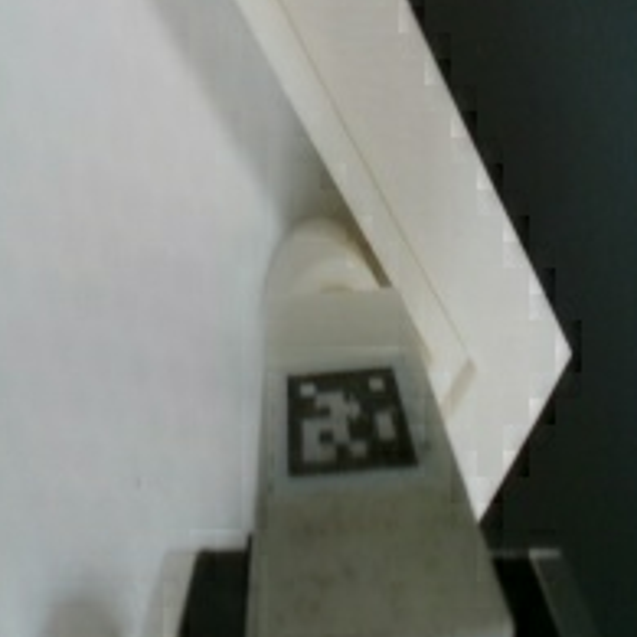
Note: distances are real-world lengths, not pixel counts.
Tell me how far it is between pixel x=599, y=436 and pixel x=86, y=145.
17.4 centimetres

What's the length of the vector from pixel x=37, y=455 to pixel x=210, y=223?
6.2 centimetres

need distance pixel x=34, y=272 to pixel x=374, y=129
9.3 centimetres

